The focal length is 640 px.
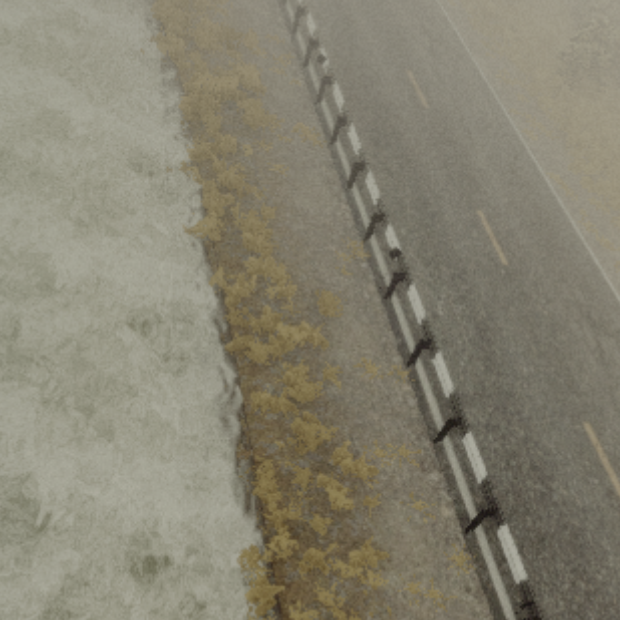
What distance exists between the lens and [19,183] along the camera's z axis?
51.8 feet

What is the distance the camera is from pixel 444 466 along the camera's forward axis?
39.2 feet

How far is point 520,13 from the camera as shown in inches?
1292

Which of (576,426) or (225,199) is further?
(225,199)

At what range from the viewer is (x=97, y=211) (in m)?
15.7

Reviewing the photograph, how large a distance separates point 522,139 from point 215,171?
37.8 ft

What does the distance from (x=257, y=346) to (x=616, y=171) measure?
56.1 ft

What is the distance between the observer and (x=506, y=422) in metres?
13.0

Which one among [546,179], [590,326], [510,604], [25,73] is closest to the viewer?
[510,604]

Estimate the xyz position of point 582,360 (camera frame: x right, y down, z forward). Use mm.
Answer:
(6738, 1228, 15031)

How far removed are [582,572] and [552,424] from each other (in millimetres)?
3488

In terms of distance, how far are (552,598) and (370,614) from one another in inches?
134

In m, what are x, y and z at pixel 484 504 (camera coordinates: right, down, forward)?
(3.31, 3.68, 11.38)

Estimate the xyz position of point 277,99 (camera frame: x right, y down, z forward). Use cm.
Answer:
(-70, -579, 2030)

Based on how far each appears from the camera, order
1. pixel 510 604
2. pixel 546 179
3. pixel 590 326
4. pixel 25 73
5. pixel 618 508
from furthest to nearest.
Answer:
pixel 546 179 → pixel 25 73 → pixel 590 326 → pixel 618 508 → pixel 510 604

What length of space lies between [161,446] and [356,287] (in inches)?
233

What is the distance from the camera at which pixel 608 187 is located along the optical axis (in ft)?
72.8

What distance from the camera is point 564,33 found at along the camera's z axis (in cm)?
3182

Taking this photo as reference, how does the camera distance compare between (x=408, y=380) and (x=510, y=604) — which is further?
(x=408, y=380)

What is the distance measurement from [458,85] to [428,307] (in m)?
12.2

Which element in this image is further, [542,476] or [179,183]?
[179,183]

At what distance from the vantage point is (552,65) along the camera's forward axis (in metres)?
28.7

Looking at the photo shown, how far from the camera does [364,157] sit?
57.7 feet
